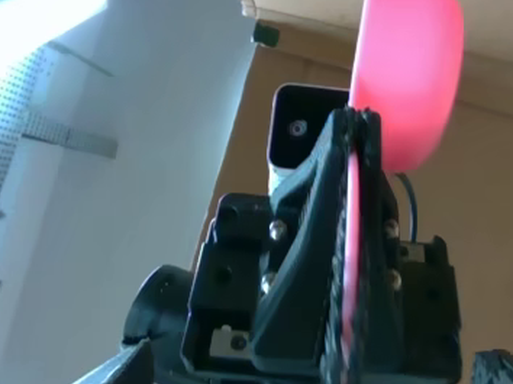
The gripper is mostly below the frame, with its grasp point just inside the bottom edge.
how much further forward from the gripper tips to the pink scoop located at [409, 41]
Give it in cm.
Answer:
About 6.6 centimeters
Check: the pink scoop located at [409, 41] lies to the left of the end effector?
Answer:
No
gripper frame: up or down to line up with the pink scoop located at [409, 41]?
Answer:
Up
